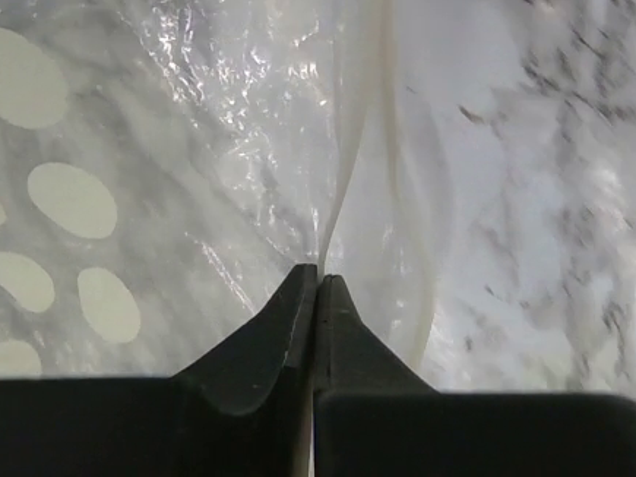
(1) the depth at the bag at pixel x=163, y=120? Round it.
Solution: 8 inches
(2) depth of the table at pixel x=629, y=149
Round it.
Solution: 7 inches
(3) How far back from the lens is the point at x=506, y=337? Round it.
Solution: 9 inches
(4) Which of these two is further from the camera: the point at x=313, y=192, the point at x=234, y=337?
Solution: the point at x=313, y=192
(5) Let me know the depth of the point at x=88, y=322. Round it.
Solution: 11 inches
